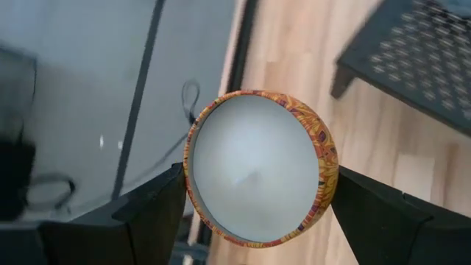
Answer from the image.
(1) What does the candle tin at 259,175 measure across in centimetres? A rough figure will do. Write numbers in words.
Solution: six centimetres
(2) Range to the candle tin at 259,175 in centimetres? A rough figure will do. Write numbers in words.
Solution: ten centimetres
